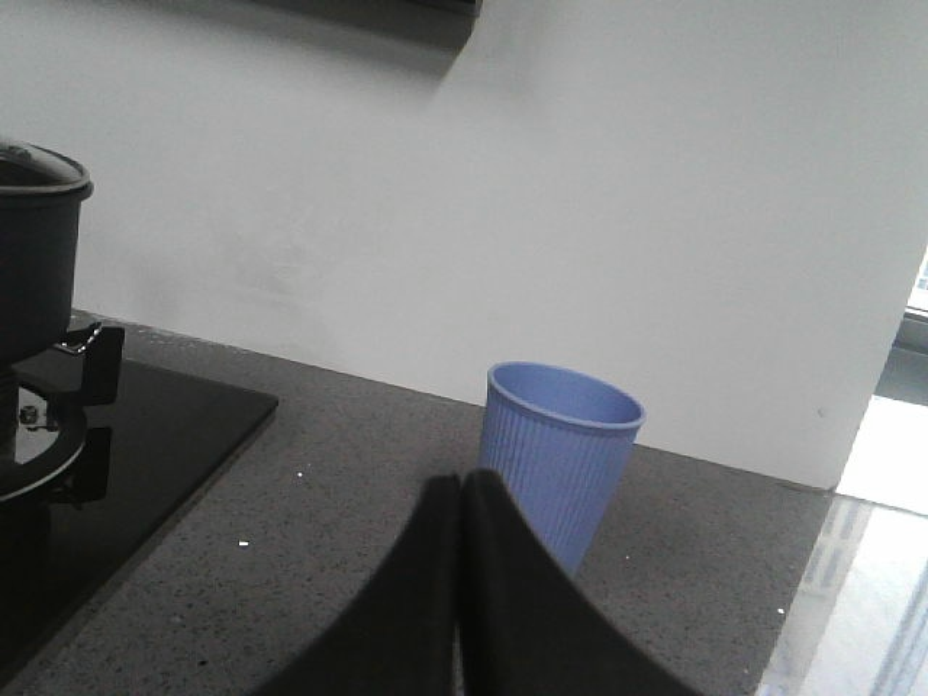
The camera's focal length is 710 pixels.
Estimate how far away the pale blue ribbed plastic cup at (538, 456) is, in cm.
35.7
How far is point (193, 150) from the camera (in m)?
0.59
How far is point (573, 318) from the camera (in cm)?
58.4
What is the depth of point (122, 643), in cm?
27.9
